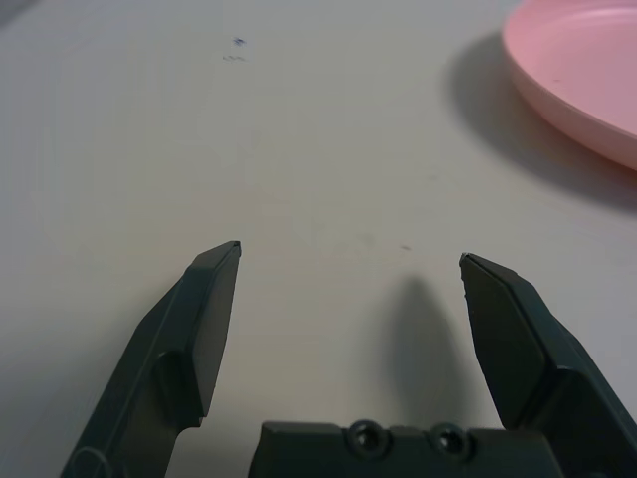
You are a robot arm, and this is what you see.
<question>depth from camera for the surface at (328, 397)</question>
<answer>Approx. 5.4 in</answer>
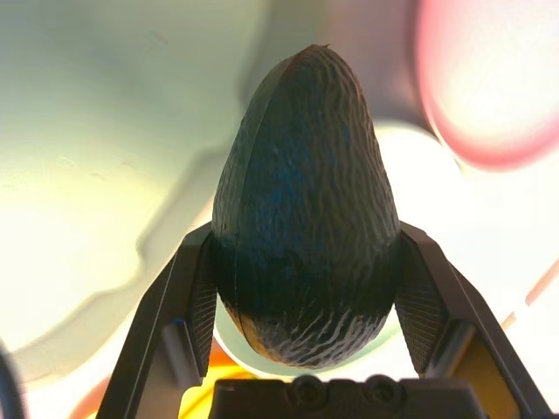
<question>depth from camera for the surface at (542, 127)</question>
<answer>Approx. 10.3 in</answer>
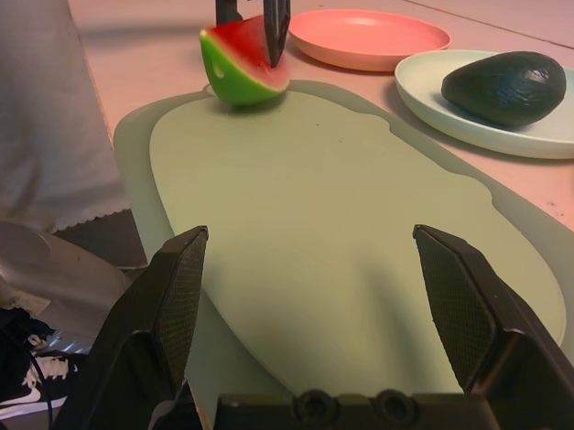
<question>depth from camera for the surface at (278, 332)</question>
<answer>Approx. 6.2 in</answer>
